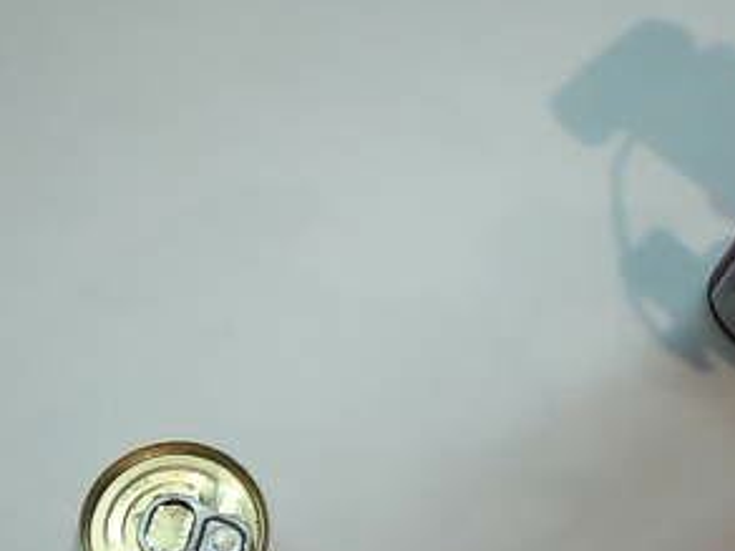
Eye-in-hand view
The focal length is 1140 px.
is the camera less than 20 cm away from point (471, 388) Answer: nope
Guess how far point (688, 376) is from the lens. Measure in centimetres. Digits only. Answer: 41.7
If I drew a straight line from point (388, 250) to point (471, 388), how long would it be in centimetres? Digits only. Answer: 6.4
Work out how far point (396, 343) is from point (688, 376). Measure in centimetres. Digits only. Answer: 10.5
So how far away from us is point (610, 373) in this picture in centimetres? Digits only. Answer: 41.3
